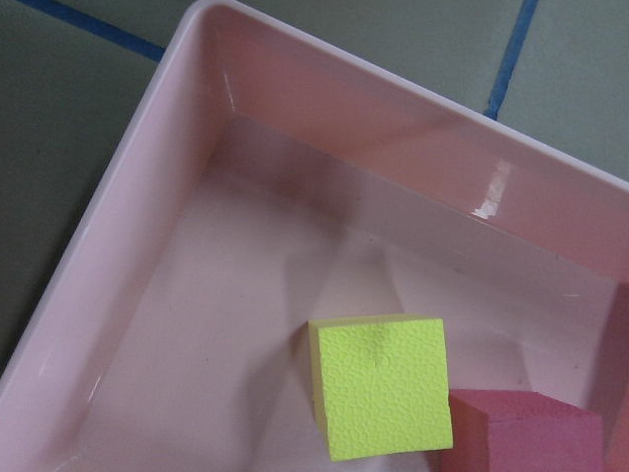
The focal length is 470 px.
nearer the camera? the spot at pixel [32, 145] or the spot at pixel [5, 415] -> spot at pixel [5, 415]
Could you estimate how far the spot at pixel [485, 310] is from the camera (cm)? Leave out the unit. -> 29.8
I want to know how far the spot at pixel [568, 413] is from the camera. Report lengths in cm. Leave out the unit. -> 23.9
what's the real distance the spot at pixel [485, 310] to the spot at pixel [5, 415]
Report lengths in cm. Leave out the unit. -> 25.7
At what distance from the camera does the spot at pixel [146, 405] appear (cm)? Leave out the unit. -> 26.9
